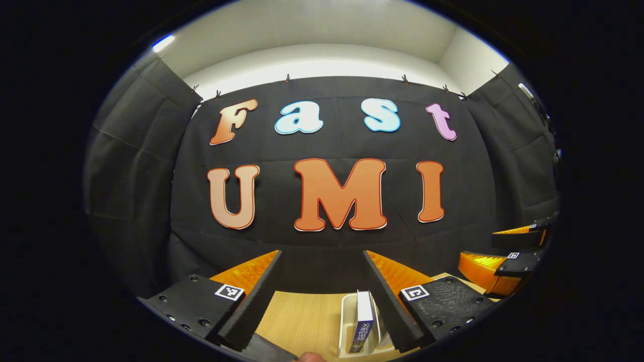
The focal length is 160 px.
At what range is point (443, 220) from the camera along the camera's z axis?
0.585 m

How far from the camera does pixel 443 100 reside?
702 millimetres

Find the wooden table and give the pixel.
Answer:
(302, 317)

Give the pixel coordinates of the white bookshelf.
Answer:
[347,311]

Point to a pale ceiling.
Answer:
(322, 30)

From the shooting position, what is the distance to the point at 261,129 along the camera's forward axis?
69.7 centimetres

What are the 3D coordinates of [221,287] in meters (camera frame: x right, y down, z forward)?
(-0.058, 0.067, 0.061)

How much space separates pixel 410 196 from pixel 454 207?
29.4cm

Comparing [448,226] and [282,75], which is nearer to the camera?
[448,226]

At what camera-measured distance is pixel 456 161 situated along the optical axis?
2.084 ft

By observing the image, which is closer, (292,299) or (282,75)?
(292,299)

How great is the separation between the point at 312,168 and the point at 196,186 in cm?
64.6

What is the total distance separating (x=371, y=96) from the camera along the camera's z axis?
2.307ft

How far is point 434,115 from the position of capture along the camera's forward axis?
669 mm

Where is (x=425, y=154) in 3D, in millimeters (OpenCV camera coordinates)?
(501, -164, 643)

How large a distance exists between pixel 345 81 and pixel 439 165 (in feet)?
2.302

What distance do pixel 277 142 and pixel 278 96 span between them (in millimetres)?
316

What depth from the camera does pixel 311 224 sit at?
635 mm

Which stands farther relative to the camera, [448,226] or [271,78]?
[271,78]

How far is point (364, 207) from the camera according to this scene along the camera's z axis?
25.05 inches
